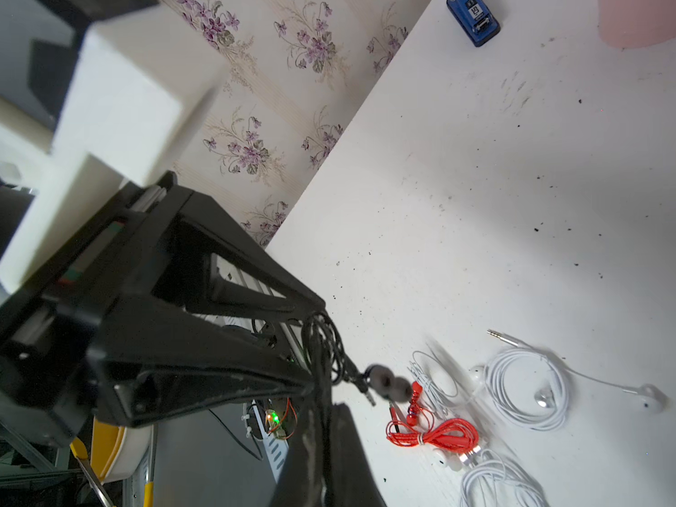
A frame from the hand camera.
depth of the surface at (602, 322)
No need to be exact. Approximately 28 cm.
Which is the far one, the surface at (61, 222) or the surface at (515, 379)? The surface at (515, 379).
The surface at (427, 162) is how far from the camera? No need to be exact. Approximately 46 cm.
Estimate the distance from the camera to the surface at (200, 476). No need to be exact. Approximately 53 cm.
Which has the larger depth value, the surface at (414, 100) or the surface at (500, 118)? The surface at (414, 100).
